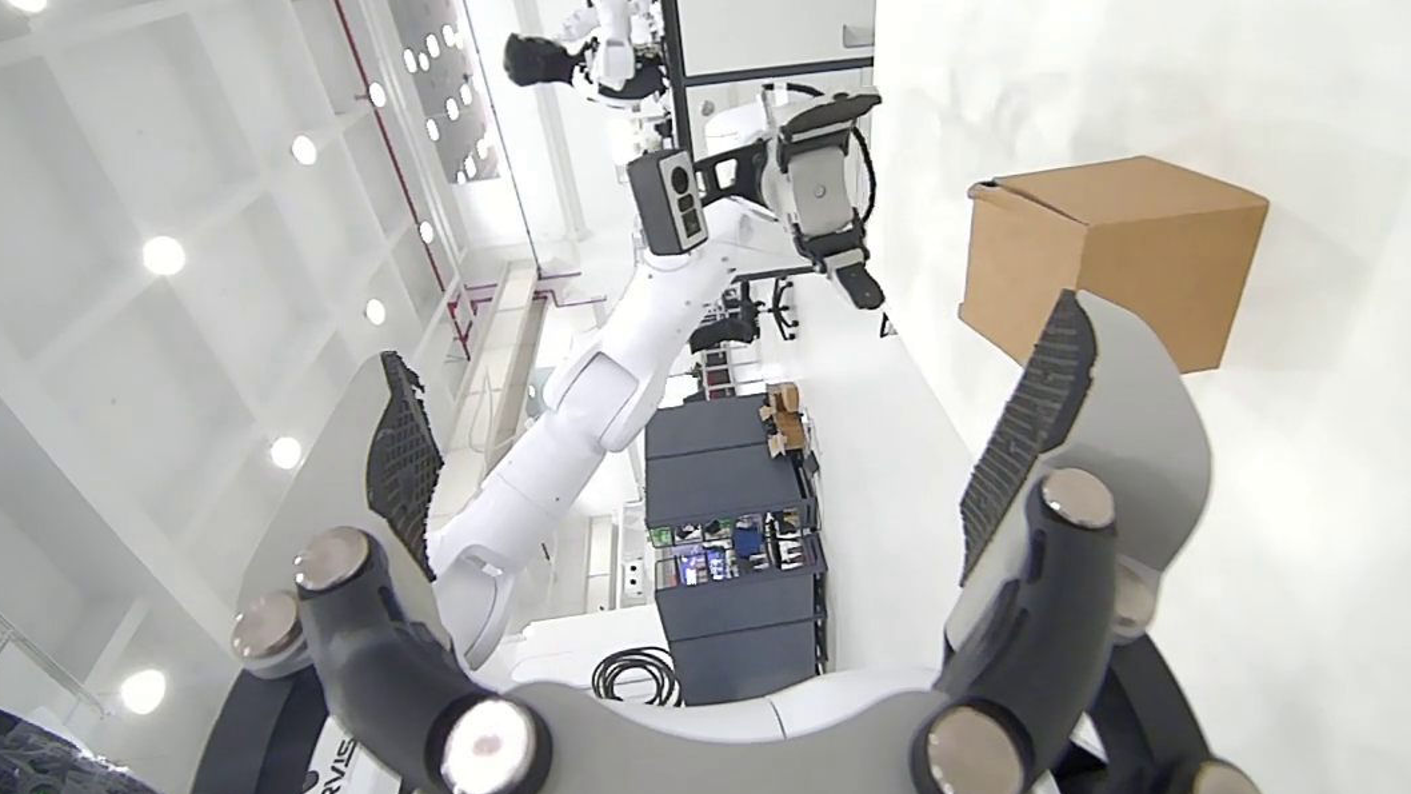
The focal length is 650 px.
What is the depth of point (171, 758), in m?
3.141
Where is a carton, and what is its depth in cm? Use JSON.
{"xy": [1119, 266], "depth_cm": 25.3}
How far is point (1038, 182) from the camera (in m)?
0.294
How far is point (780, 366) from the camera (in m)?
4.405
